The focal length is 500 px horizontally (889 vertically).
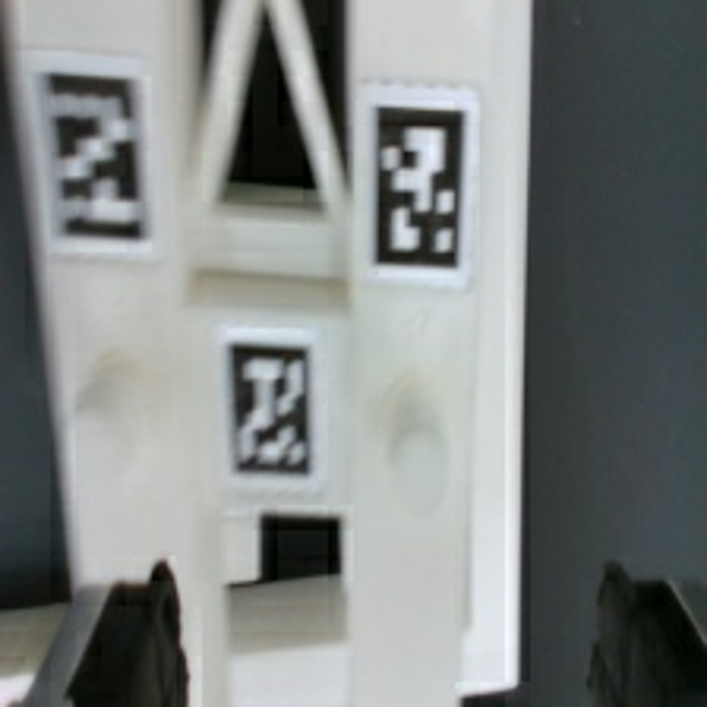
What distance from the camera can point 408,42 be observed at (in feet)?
0.353

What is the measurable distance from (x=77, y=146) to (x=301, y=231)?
50 mm

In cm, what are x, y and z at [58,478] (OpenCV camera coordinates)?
(-14.1, 3.4, 23.5)

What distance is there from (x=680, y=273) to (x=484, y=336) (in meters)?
0.097

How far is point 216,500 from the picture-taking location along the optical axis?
0.126 metres

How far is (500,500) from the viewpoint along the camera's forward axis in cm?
21.3

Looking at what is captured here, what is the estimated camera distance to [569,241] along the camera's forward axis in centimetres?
21.7

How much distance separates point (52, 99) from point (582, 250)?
0.649ft

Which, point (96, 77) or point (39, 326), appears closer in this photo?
point (96, 77)

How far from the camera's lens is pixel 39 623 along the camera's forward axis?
240 mm

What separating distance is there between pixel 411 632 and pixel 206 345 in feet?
0.220

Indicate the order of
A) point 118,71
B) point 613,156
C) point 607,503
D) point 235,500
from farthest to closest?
point 607,503, point 613,156, point 235,500, point 118,71

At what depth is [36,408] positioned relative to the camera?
8.98 inches

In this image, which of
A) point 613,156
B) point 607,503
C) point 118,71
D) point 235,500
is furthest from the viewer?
point 607,503

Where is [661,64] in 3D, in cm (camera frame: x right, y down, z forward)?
(12.4, -6.5, 20.4)

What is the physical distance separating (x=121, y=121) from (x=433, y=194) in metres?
0.069

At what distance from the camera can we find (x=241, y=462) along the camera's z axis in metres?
0.125

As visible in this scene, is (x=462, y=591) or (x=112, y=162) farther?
(x=462, y=591)

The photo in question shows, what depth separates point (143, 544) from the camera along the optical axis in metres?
0.127

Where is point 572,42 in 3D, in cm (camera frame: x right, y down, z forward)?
(8.6, -6.9, 20.1)

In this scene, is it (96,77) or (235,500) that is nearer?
(96,77)

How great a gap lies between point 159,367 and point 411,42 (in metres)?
0.072

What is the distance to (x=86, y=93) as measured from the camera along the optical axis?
0.107 meters
